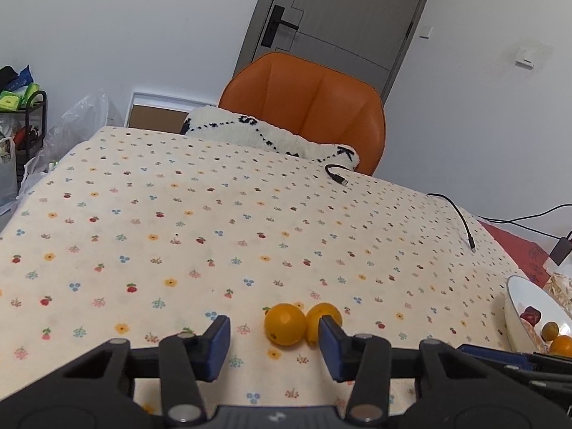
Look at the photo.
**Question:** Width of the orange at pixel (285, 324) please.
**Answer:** 2.5 cm

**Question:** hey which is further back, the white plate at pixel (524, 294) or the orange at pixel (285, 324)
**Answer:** the white plate

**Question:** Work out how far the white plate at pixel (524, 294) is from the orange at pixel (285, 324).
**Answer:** 35.3 cm

